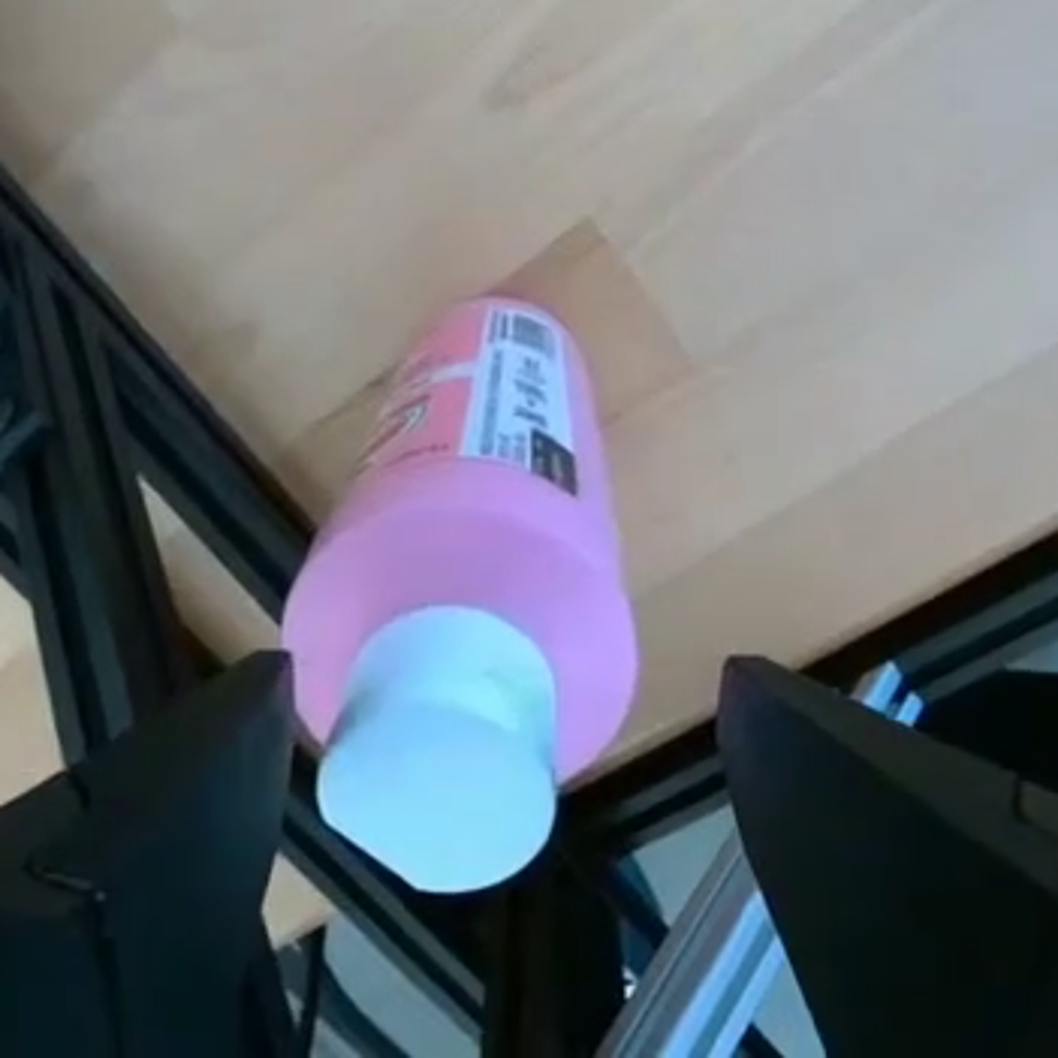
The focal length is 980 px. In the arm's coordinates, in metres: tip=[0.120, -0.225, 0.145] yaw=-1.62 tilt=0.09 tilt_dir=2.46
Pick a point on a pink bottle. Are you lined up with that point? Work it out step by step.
Pink bottle: at (468, 577)
Going straight down, the gripper lands at: (503, 695)
Gap right in the image ~ -0.004 m
Gap up in the image ~ 0.004 m
Image right, in the arm's axes = (cos(yaw), sin(yaw)) = (cos(-1.62), sin(-1.62)) = (-0.049, -0.999)
Image up, in the arm's axes = (-sin(yaw), cos(yaw)) = (0.999, -0.049)
Move = gap right * image right + gap up * image up = -0.004 * (-0.049, -0.999) + 0.004 * (0.999, -0.049) = (0.004, 0.004) m
New position = tip + move = (0.120, -0.225) + (0.004, 0.004) = (0.124, -0.221) m
Distance to move = sqrt(0.004**2 + 0.004**2) = 0.006 m
Lined up (within 0.02 m)? 0.006 < 0.02, so yes
